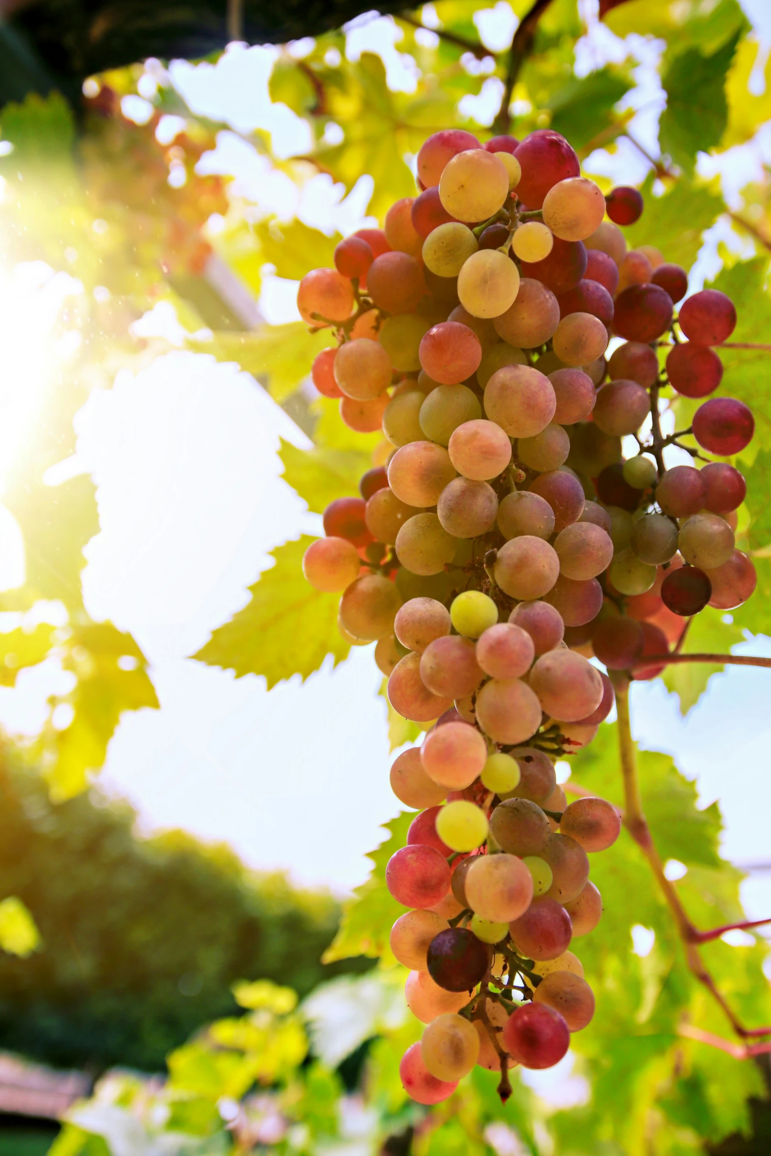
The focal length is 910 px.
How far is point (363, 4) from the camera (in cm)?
36.9
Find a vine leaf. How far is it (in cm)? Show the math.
Pixel: (279, 624)
Edges: (235, 672), (315, 539)
Size in the image = sqrt((315 - 235)^2 + (672 - 539)^2) = 155 px
Real size ≈ 4.9 cm
Distance from the camera = focal length * real size / size in the image = 910 * 4.9 / 155 = 28.8 cm
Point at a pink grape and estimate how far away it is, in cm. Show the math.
Pixel: (543, 166)
Edges: (527, 207), (557, 133)
Size in the image = sqrt((557 - 527)^2 + (207 - 133)^2) = 80 px
Real size ≈ 1.9 cm
Distance from the camera = focal length * real size / size in the image = 910 * 1.9 / 80 = 21.6 cm
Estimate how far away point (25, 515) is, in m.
0.321
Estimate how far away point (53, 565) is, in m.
0.317
